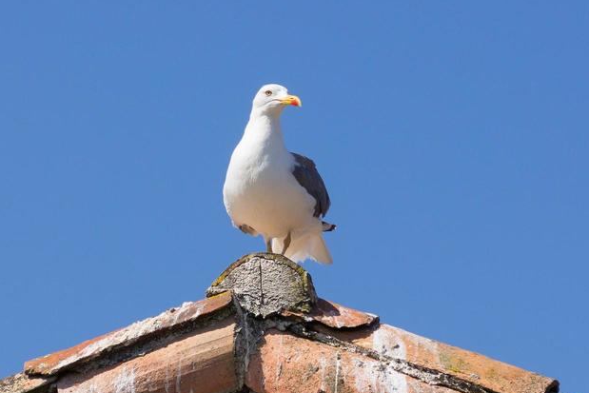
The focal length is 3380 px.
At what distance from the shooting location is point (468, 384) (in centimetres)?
1189

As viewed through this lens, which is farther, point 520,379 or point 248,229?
point 248,229

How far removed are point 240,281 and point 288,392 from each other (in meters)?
0.66

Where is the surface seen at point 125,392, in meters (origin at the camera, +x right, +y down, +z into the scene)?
(-0.61, 0.70, 12.08)

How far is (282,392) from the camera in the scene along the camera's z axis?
12.0 m

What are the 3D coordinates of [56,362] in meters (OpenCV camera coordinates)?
(-0.87, 0.60, 12.30)

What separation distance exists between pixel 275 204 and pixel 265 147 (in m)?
0.35

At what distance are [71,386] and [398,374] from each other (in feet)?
3.91

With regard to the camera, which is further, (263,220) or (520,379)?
(263,220)

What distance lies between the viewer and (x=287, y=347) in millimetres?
12168

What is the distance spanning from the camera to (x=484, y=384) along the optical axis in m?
11.8

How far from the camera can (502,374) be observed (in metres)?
11.9

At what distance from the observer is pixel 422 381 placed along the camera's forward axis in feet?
39.1

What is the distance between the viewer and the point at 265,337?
12.3 m

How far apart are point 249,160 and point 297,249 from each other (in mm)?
1758

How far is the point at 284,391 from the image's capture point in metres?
12.0

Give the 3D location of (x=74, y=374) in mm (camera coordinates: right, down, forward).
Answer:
(-800, 647, 12289)

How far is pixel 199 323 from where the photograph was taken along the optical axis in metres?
12.3

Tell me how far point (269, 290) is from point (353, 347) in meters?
0.45

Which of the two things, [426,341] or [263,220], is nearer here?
[426,341]

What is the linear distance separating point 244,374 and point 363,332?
47 cm
